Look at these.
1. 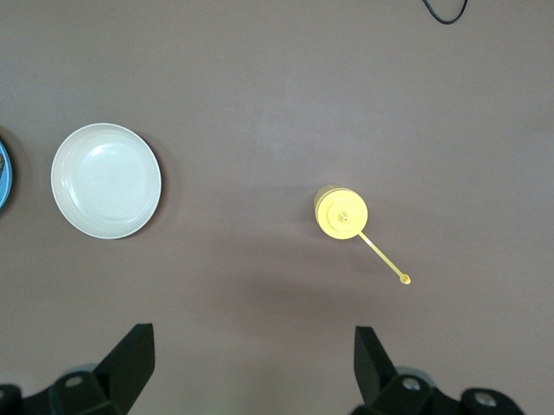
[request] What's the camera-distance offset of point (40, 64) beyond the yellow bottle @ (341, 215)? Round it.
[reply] 19 cm
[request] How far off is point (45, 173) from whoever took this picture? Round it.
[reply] 62 cm
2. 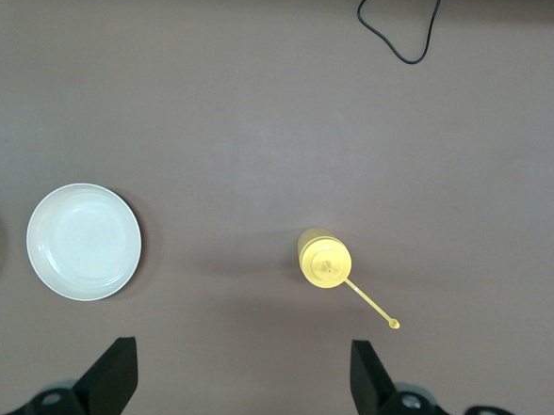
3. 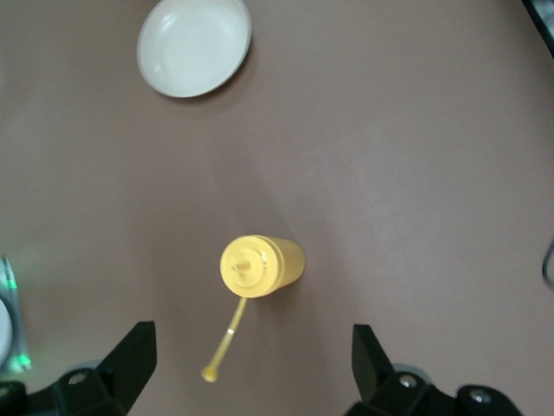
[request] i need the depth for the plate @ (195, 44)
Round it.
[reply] 57 cm
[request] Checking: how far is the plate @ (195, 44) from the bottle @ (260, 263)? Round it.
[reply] 43 cm
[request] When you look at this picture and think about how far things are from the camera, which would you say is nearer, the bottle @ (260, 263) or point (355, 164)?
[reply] the bottle @ (260, 263)
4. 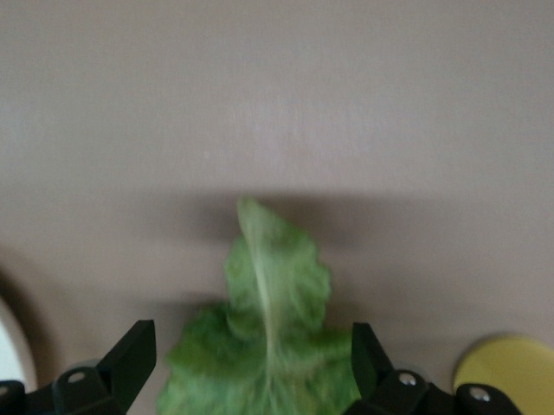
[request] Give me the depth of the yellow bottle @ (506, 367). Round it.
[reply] 19 cm
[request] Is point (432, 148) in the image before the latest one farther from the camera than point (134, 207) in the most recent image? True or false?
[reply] true
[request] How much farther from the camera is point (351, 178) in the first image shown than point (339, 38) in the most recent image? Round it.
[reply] 39 cm
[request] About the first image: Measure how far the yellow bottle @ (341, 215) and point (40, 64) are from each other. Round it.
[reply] 59 cm
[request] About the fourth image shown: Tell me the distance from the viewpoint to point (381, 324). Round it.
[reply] 20 cm
